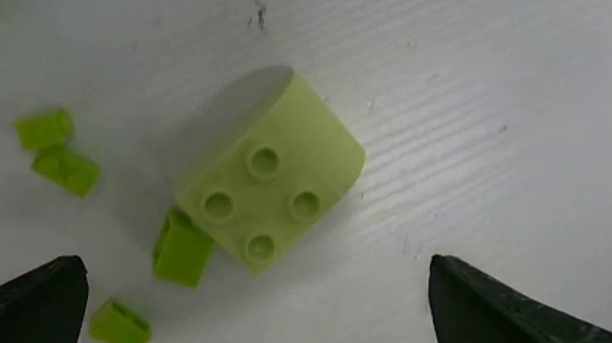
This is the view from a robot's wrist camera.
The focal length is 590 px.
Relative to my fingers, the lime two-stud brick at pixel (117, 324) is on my left.
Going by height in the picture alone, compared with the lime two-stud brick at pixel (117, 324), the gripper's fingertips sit higher.
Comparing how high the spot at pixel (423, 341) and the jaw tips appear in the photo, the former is lower.
